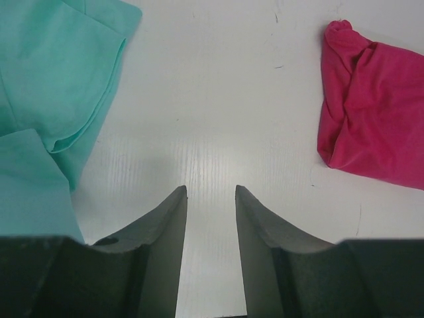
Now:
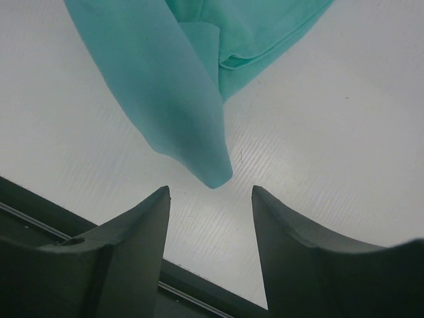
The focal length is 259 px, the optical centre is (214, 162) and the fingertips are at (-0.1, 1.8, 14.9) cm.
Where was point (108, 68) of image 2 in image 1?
out of view
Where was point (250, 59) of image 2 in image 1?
[79, 132]
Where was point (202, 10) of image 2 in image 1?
[15, 115]
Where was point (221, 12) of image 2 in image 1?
[32, 108]
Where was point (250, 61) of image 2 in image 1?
[79, 134]
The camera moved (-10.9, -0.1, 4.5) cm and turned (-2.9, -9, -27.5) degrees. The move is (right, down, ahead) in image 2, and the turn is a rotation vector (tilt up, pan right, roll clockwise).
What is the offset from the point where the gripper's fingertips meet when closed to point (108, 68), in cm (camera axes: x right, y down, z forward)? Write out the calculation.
Same point in image 1: out of view, so can't triangulate
Estimated depth ≈ 15.4 cm
Right of the camera = (x − centre x) × depth ÷ focal length = (108 − 214) × 15.4 ÷ 259 = -6.3 cm
Down from the camera = (y − centre y) × depth ÷ focal length = (68 − 162) × 15.4 ÷ 259 = -5.6 cm
From the fingertips = (right, down, depth) − fingertips = (-6.3, -5.6, 15.4) − (-0.1, 1.8, 14.9) = (-6.2, -7.4, 0.5) cm
Is that point where the fingertips would close? no
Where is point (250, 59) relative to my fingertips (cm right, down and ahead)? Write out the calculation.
Same point in image 1: (79, 132)
Lens distortion: small
Corrected for the turn = (79, 132) rotated by (2.9, 9, 27.5) degrees = (154, 74)
Shift in x = 154 − 250 = -96 px
Pixels from centre = 154 − 214 = -60 px
Depth = (focal length × move right − pixels from centre × move ahead) ÷ shift = (259 × (-10.9) − (-60) × 4.5) ÷ (-96) = (-2823.1 − (-270)) ÷ (-96) = -2553.1 ÷ (-96) = 26.6 cm
Right of the camera = (x − centre x) × depth ÷ focal length = (250 − 214) × 26.6 ÷ 259 = 3.7 cm
Down from the camera = (y − centre y) × depth ÷ focal length = (59 − 162) × 26.6 ÷ 259 = -10.6 cm
From the fingertips = (right, down, depth) − fingertips = (3.7, -10.6, 26.6) − (-0.1, 1.8, 14.9) = (3.8, -12.4, 11.7) cm
Is that point where the fingertips would close? no
